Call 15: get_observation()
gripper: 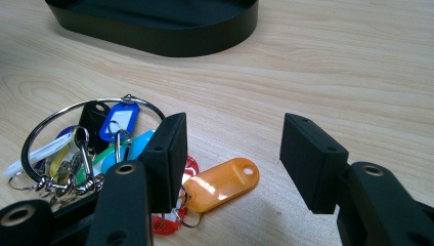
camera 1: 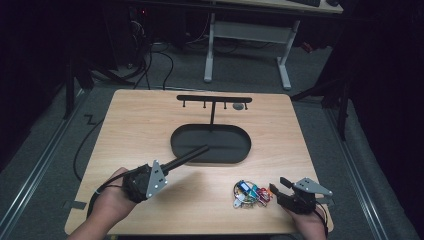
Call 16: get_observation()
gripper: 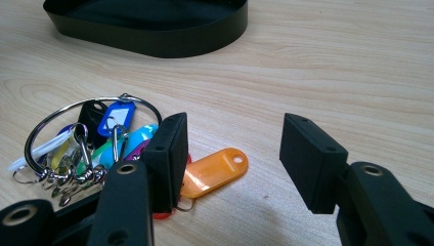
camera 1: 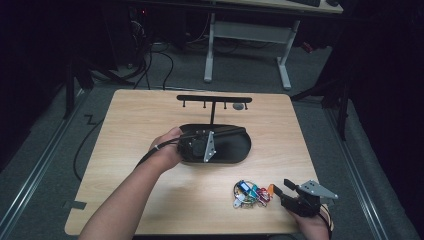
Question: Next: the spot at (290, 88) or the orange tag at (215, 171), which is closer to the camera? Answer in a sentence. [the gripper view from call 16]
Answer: The orange tag at (215, 171) sits closer.

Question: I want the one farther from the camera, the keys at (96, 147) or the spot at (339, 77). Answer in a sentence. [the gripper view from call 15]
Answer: The spot at (339, 77) is further.

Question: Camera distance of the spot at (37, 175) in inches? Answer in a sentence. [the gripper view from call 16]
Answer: It's about 5.9 inches away.

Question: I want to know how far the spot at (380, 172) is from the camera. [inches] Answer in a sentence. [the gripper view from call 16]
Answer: I'd estimate 2.6 inches.

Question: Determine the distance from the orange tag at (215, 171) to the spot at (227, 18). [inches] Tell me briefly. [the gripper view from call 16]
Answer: 6.3 inches or so.

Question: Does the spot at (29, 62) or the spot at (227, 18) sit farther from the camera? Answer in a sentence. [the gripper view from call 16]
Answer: That's the spot at (29, 62).

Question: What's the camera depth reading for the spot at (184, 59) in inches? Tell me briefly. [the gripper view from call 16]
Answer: 9.1 inches, roughly.

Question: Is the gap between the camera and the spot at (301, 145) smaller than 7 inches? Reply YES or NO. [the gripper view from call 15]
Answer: YES

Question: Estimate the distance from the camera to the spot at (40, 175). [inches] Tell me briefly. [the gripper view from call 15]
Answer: Looks like 4.7 inches.

